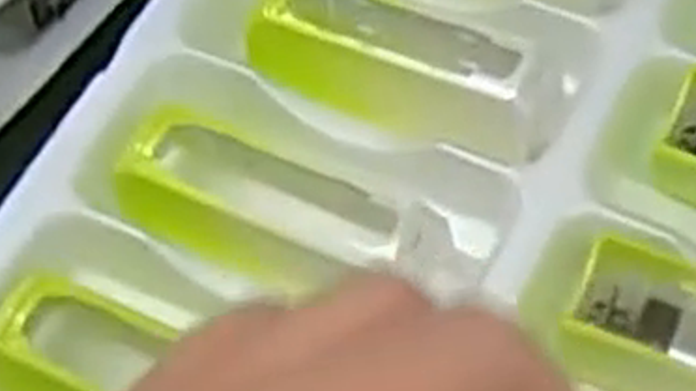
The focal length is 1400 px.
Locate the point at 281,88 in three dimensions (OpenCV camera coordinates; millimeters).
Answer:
(-17, -27, 358)

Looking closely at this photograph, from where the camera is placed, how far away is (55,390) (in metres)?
0.320

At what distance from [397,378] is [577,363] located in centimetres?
8.9

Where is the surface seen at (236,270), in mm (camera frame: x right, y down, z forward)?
(-27, 18, 346)

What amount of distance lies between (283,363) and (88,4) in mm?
286

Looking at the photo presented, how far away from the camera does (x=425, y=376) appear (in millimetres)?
225

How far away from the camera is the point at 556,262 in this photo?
316 millimetres

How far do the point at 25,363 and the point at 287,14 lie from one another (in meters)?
0.106

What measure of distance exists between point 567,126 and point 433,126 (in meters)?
0.039

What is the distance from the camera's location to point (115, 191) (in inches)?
13.58

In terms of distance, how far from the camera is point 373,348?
22.8cm

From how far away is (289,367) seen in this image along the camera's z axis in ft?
0.737

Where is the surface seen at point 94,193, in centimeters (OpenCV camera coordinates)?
(-6.1, -0.1, 34.6)

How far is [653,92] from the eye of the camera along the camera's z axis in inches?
13.54

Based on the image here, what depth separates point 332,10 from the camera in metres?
0.367

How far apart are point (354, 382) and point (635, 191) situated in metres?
0.144

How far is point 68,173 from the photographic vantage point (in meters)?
0.344
